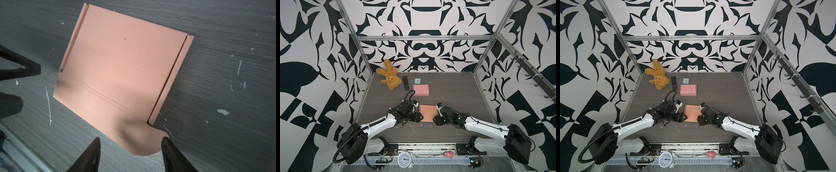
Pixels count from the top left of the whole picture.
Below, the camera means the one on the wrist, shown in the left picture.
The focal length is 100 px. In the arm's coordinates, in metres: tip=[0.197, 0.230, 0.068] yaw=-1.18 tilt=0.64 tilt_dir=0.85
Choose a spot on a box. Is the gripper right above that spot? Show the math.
Box: at (124, 71)
Where the gripper would land: (135, 135)
Gap right in the image ~ -0.013 m
Gap up in the image ~ 0.070 m
Image right, in the arm's axes = (cos(yaw), sin(yaw)) = (cos(-1.18), sin(-1.18)) = (0.381, -0.925)
Image up, in the arm's axes = (-sin(yaw), cos(yaw)) = (0.925, 0.381)
Move = gap right * image right + gap up * image up = -0.013 * (0.381, -0.925) + 0.070 * (0.925, 0.381) = (0.060, 0.039) m
Target = tip + move = (0.197, 0.230) + (0.060, 0.039) = (0.257, 0.269) m
Distance to move = sqrt(0.060**2 + 0.039**2) = 0.072 m
Lined up (within 0.02 m)? 0.072 >= 0.02, so no
